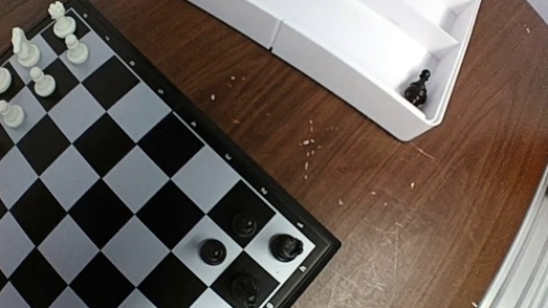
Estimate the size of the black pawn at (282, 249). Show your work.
Actual size ≈ 1.7 cm
Opposite edges: (275, 257), (294, 238)
Apparent size = √((294 − 275)² + (257 − 238)²) = 27 px
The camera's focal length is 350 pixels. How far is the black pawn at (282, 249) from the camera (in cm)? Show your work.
Depth = focal length × actual size ÷ apparent size = 350 × 1.7 ÷ 27 = 22.0 cm
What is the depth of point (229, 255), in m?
0.210
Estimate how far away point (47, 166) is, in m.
0.195
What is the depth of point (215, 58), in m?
0.257
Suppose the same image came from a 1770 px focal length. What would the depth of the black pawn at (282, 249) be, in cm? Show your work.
Depth = focal length × actual size ÷ apparent size = 1770 × 1.7 ÷ 27 = 111.4 cm
